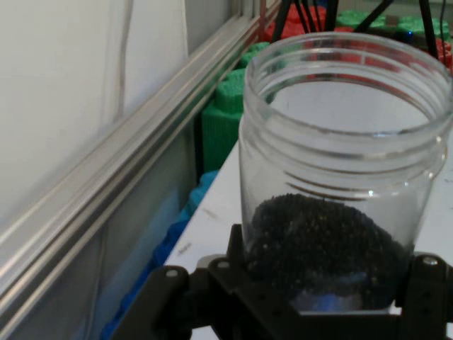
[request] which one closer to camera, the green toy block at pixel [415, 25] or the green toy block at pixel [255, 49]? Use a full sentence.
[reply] Of the green toy block at pixel [415, 25] and the green toy block at pixel [255, 49], nearest the camera position is the green toy block at pixel [255, 49].
